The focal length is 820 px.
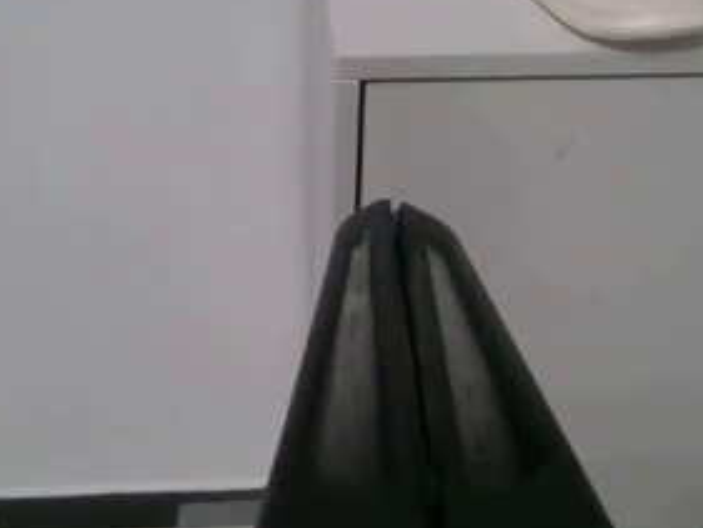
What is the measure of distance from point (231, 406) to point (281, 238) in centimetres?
19.0

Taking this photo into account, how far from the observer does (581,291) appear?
339mm

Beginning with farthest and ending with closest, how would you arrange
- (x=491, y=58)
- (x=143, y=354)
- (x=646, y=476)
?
(x=143, y=354) → (x=646, y=476) → (x=491, y=58)

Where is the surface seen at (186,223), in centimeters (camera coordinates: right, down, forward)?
(-11.9, -2.9, 58.2)

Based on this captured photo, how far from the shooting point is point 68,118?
52.5 centimetres

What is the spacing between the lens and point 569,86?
277mm

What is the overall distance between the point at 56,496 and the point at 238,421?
196 mm

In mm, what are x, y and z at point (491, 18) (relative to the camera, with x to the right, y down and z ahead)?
(48, -84, 281)

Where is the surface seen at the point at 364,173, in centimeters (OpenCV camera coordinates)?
(0.4, -3.2, 28.6)

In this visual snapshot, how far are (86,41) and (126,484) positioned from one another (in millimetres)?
441

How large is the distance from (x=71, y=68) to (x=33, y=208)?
0.112m

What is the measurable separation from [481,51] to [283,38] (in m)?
0.261

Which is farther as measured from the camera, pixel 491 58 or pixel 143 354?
pixel 143 354

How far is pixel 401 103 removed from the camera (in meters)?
0.271

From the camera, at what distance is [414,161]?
28.6cm

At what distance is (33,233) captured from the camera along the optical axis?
1.891 feet

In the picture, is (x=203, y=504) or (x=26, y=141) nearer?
(x=26, y=141)

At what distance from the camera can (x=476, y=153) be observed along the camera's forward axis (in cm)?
28.8

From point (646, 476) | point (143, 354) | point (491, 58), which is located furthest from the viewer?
point (143, 354)

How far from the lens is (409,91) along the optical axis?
268 mm

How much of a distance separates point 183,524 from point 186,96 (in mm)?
463

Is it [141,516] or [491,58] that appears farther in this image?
[141,516]

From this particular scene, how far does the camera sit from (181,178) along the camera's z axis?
55.8cm
